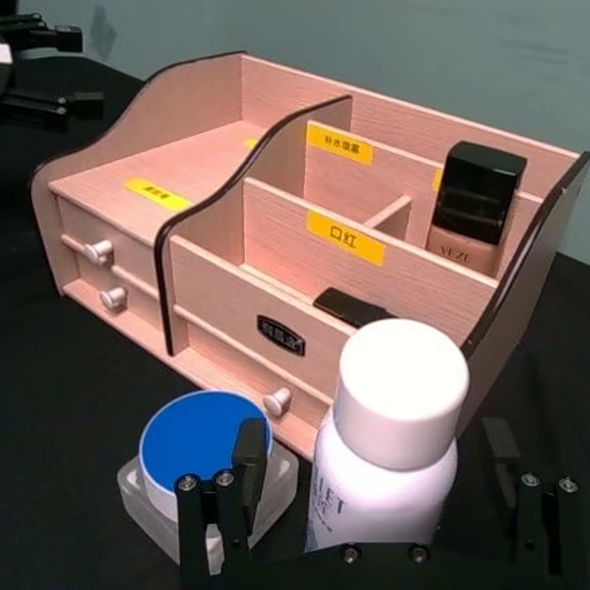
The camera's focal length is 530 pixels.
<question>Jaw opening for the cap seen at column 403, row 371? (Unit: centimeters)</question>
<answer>About 3.2 centimeters.</answer>
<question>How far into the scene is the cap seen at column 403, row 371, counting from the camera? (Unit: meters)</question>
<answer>About 0.140 meters.</answer>
